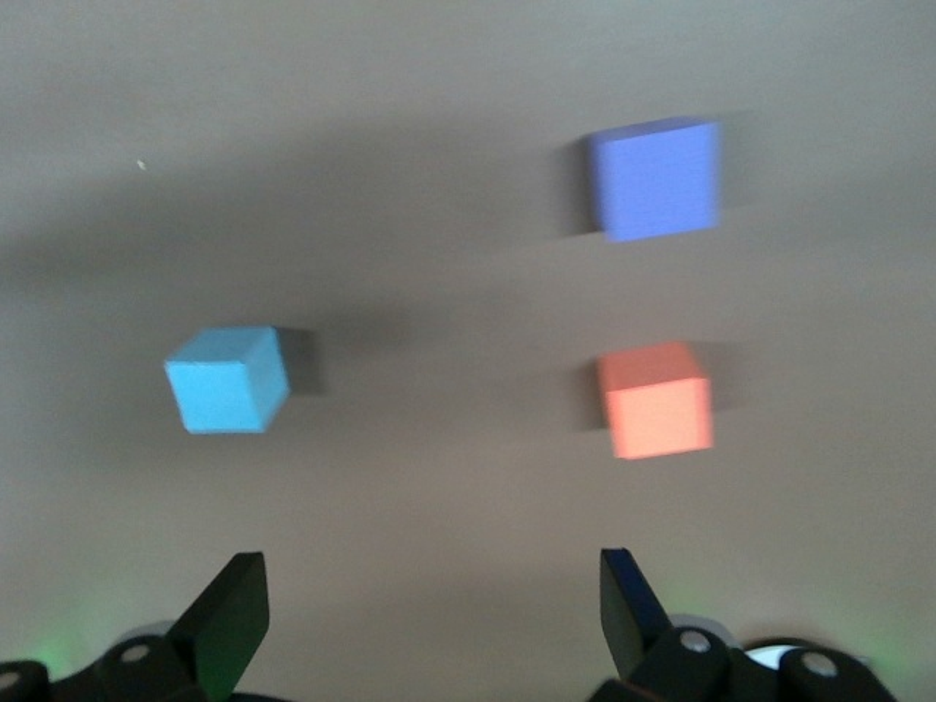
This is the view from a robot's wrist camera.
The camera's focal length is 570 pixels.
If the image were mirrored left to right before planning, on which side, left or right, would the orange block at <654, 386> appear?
left
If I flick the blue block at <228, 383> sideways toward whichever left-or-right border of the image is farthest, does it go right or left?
right
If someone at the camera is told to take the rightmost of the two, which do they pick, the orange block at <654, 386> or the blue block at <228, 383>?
the orange block
